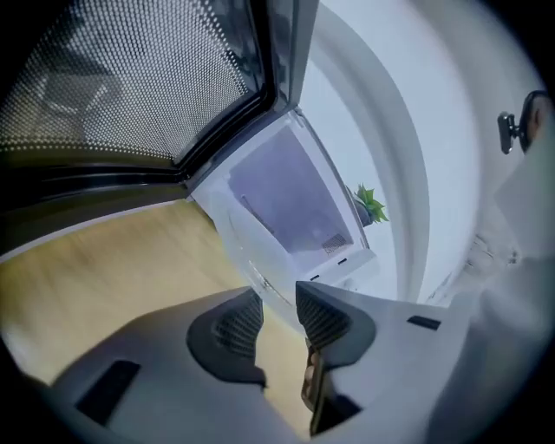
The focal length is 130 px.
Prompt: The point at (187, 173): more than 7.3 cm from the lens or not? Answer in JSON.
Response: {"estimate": true}

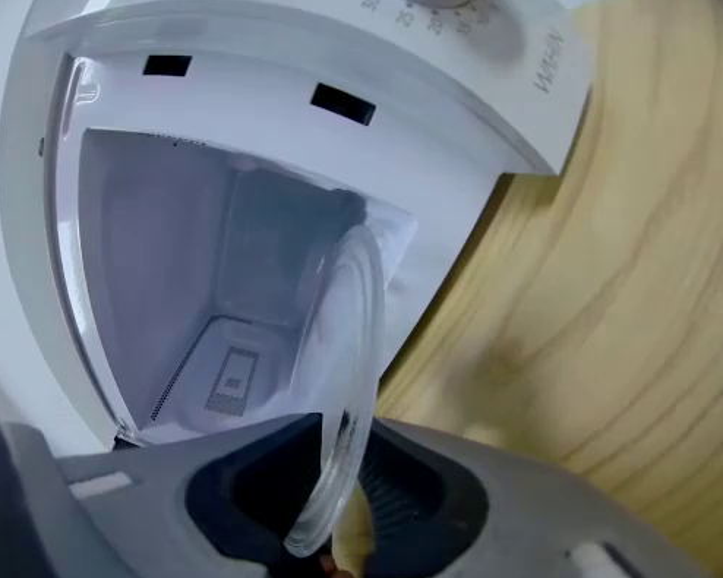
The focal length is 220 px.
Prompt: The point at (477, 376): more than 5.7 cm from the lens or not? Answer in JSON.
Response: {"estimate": true}

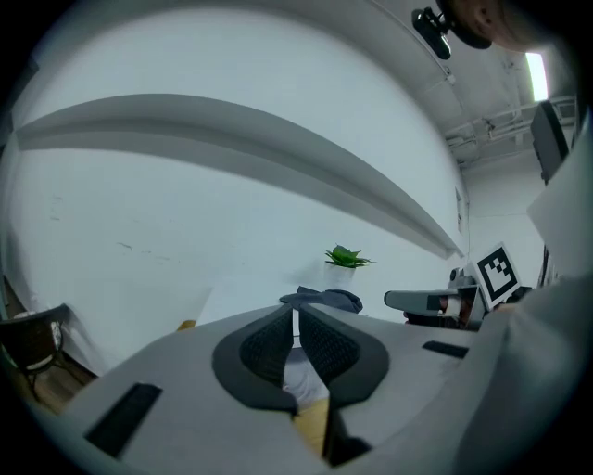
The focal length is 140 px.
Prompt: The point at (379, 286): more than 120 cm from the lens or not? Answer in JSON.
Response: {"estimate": false}

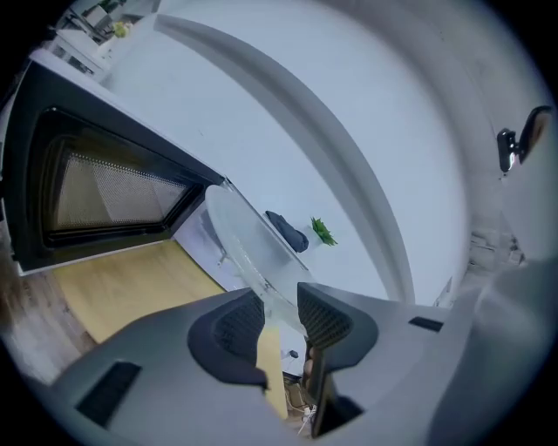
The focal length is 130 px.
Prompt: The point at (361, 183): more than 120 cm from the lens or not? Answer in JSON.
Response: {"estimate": false}

